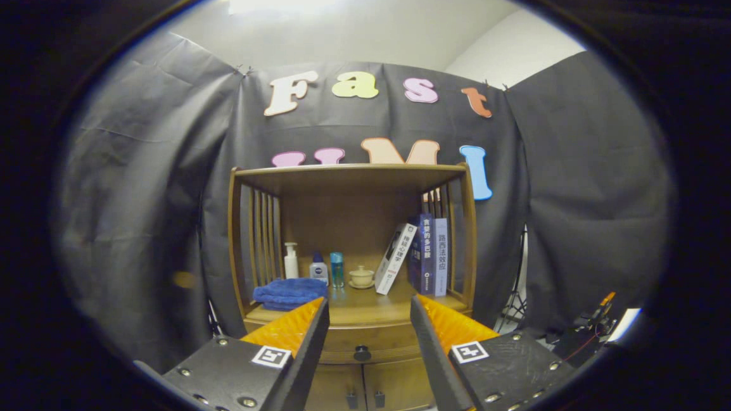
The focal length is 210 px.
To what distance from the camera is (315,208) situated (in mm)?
761

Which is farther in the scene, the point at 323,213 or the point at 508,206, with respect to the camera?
the point at 508,206

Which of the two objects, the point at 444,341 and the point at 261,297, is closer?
the point at 444,341

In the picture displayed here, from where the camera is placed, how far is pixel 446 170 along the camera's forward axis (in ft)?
1.51

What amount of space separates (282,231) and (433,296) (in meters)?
0.58

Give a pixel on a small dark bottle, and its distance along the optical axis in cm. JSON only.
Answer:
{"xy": [318, 268], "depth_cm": 65.9}

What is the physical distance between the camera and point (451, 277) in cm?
50.7

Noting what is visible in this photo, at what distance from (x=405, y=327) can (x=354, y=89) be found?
1110 mm

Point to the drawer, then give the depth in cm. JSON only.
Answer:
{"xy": [365, 341], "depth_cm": 36.2}

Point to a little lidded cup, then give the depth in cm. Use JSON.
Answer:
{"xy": [361, 277], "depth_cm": 62.2}

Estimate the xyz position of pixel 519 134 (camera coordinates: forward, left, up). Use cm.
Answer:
(96.7, -95.5, 53.7)

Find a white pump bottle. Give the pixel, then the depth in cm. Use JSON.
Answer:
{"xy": [291, 261], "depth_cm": 64.2}

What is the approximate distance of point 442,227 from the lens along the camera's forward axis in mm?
539

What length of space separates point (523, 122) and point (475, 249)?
1.14 m

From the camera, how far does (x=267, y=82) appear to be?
848 mm

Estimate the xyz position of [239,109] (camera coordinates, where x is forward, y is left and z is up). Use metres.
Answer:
(0.792, 0.625, 0.563)

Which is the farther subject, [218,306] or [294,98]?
[294,98]

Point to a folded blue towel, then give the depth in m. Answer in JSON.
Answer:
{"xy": [289, 292], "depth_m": 0.437}

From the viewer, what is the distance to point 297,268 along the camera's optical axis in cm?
65.6

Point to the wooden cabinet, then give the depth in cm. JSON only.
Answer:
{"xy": [349, 363], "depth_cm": 33.9}

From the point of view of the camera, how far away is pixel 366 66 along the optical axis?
92.4 centimetres

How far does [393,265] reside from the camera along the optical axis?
1.883 feet

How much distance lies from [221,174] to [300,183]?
0.49 meters
